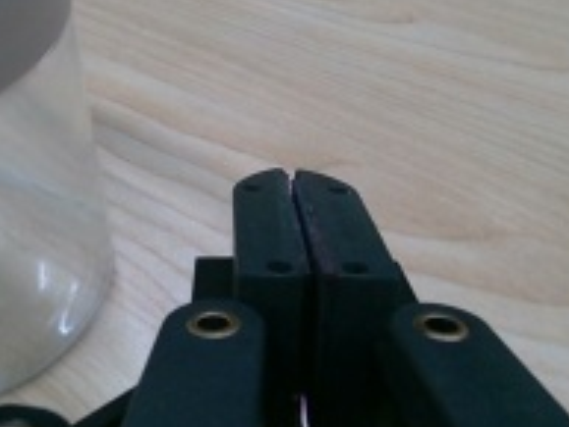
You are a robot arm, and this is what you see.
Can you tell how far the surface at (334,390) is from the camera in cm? Around 7.9 centimeters.
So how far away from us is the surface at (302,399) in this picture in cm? Its depth is about 8.2 centimeters.
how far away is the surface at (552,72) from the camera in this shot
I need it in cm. Somewhere near 24.9 centimeters.
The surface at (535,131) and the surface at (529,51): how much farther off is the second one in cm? 3.4 centimeters, approximately.
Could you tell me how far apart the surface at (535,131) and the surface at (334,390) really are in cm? I'd say 17.2 centimeters.
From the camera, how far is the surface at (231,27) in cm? It's roughly 25.7 centimeters from the lens.
